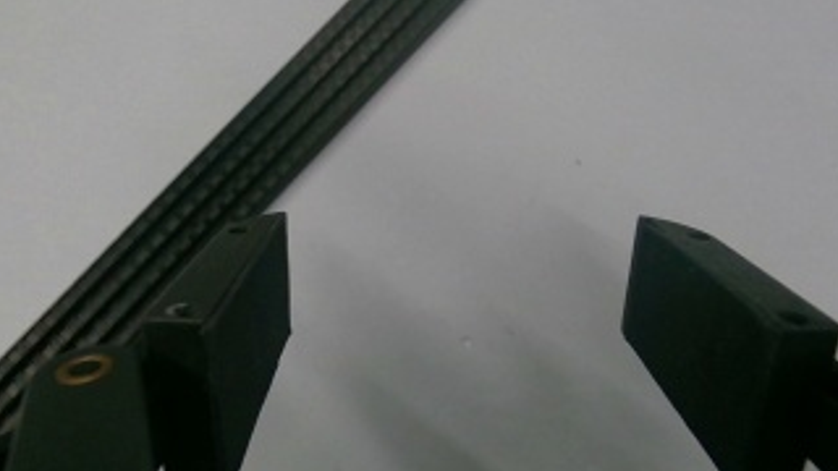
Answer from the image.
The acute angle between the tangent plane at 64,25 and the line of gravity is 90°.
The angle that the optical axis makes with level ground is 68°.
